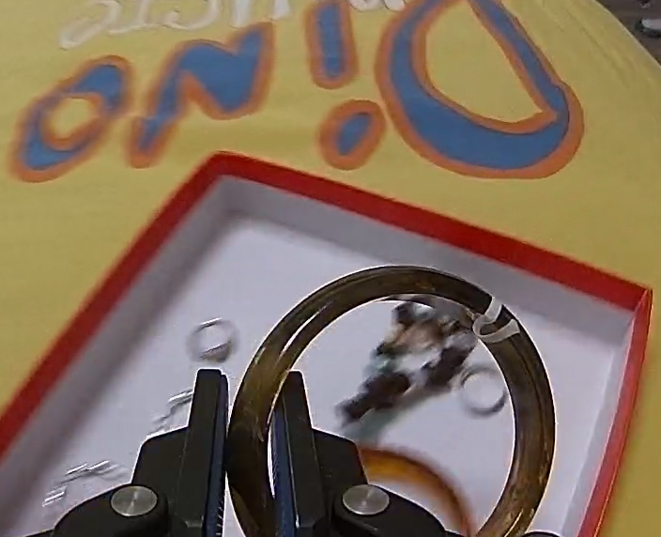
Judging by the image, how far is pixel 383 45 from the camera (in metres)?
0.366

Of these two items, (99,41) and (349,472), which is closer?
(349,472)

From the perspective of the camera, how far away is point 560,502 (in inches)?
7.59

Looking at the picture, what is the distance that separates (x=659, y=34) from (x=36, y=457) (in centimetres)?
168.5

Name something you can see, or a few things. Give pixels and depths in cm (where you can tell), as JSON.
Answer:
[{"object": "dark olive bangle", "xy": [538, 425]}, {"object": "beaded bracelet", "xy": [411, 349]}, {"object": "yellow bedspread", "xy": [139, 49], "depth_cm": 38.5}]

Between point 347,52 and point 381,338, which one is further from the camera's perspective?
point 347,52

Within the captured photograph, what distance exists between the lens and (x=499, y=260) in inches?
9.15

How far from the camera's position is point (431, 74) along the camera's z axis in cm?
34.3

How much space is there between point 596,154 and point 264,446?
0.897 ft

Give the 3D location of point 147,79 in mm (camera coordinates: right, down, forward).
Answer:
(-121, -127, 361)

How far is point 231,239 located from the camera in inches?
10.99

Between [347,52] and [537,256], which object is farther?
[347,52]

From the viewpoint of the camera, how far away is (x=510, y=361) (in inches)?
5.12

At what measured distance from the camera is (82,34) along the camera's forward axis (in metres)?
0.415

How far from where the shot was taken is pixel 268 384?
0.382 ft

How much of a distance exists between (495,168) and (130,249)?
0.611 ft

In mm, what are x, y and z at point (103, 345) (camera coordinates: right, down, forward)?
(-96, 34, 232)

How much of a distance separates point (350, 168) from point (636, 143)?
0.592ft
